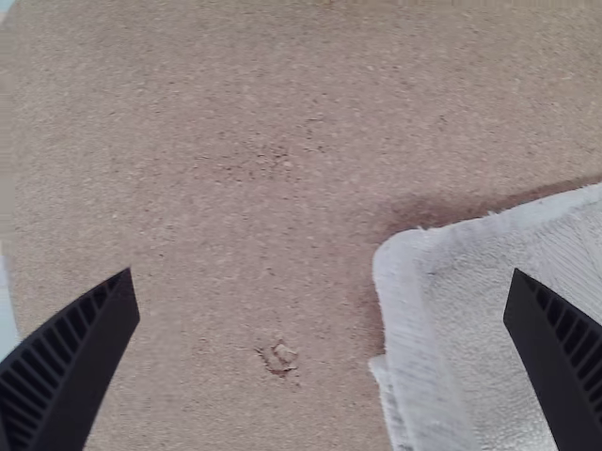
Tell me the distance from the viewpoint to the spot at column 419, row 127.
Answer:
Around 177 mm.
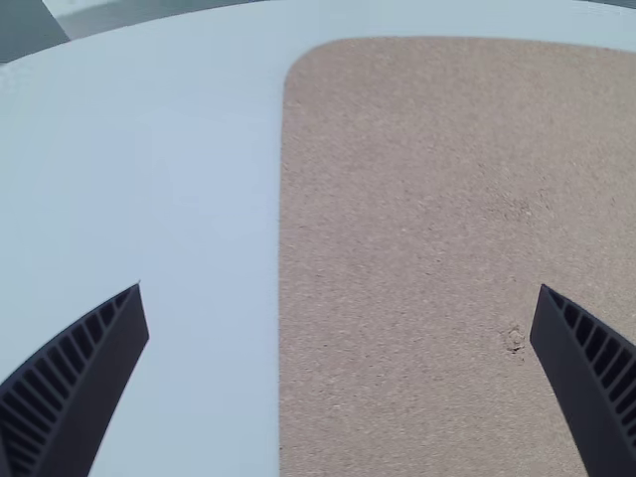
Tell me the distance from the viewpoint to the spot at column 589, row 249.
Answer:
Around 276 mm.
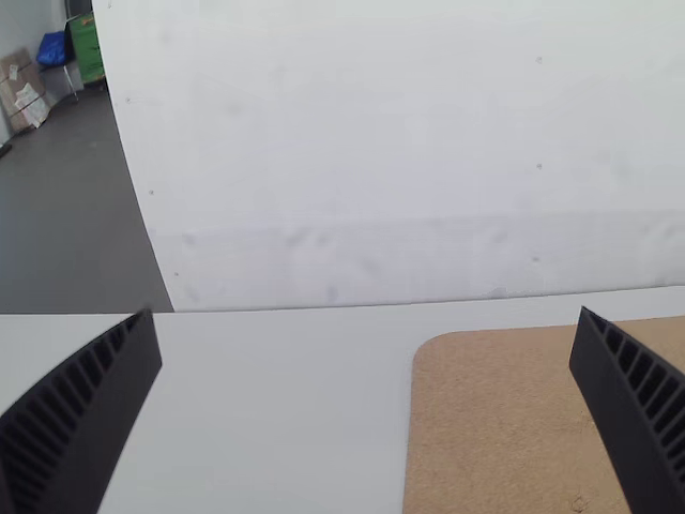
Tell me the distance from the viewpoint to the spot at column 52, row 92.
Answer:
Around 4441 mm.
